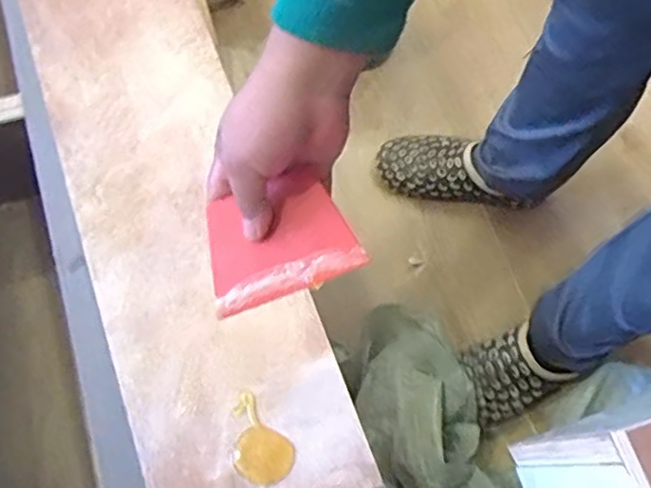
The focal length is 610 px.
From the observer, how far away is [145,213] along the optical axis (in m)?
0.652

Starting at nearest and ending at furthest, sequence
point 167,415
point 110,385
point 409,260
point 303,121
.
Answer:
1. point 303,121
2. point 167,415
3. point 110,385
4. point 409,260

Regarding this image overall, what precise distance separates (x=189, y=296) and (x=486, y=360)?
44.8 cm

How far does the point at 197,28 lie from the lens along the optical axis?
730mm

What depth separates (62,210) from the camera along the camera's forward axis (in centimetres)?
66.0

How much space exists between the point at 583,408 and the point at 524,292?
0.721ft

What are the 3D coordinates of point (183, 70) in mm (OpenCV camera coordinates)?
(-165, -201, 713)

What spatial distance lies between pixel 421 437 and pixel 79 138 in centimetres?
51.0

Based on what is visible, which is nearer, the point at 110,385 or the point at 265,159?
the point at 265,159

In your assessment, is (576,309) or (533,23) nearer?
(576,309)

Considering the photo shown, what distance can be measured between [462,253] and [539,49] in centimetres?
35.4

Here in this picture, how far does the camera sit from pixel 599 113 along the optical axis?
729mm

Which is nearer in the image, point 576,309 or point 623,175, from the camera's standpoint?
point 576,309

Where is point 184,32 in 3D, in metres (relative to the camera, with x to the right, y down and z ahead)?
(-0.168, -0.252, 0.730)

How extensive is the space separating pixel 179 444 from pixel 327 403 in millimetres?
144

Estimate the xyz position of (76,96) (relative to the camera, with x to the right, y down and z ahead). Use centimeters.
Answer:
(-28.5, -16.9, 70.0)

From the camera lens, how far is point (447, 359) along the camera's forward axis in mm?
864

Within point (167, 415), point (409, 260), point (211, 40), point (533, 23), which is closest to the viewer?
point (167, 415)

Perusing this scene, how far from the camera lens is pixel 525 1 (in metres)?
1.260

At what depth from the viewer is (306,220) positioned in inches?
17.46

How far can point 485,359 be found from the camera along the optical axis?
86.0 centimetres

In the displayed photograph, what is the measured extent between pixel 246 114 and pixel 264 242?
3.69 inches

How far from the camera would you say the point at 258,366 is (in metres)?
0.598
